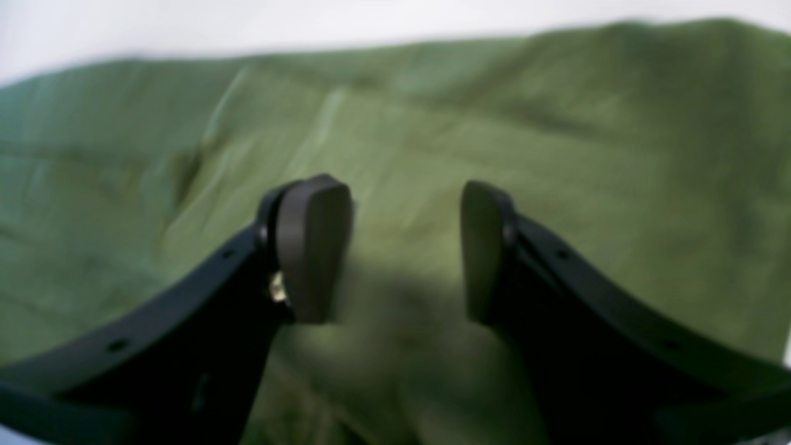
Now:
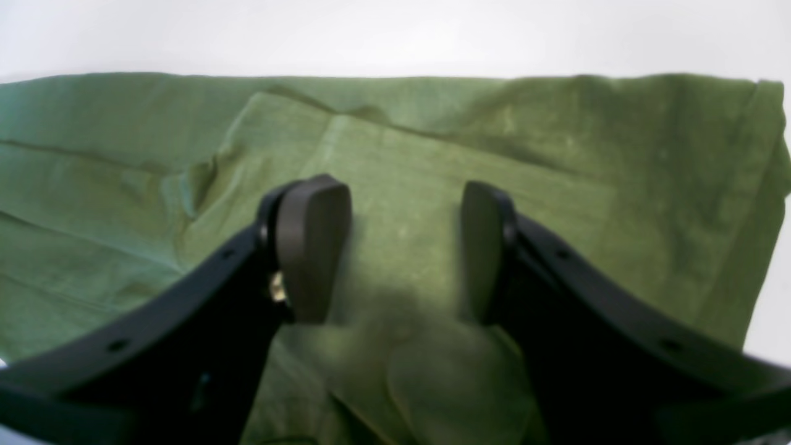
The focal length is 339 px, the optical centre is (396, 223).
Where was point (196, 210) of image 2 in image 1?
[178, 207]
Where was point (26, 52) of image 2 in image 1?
[8, 40]
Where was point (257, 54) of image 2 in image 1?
[244, 32]
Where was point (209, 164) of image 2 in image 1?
[190, 156]
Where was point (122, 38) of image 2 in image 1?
[103, 20]
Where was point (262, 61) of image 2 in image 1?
[250, 40]
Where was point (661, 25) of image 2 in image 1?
out of view
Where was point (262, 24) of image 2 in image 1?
out of view
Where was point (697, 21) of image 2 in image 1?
out of view
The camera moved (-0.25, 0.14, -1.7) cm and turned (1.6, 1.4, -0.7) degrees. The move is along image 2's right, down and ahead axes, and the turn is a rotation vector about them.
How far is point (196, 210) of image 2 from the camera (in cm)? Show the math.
Match in image 1: (178, 207)
Lens distortion: small
Corrected for the turn = (178, 207) rotated by (-1.6, -1.4, 0.7) degrees = (166, 214)
Parallax in x = 166 - 196 = -30 px
Pixels from centre = 166 - 396 = -230 px
Depth = (focal length × move right - pixels from centre × move ahead) / parallax = (339 × (-0.25) - (-230) × (-1.7)) / (-30) = (-84.75 - 391) / (-30) = -475.75 / (-30) = 15.9 cm
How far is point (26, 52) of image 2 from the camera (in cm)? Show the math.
Match in image 1: (8, 40)
Lens distortion: too large to triangulate
Depth ≈ 24.3 cm
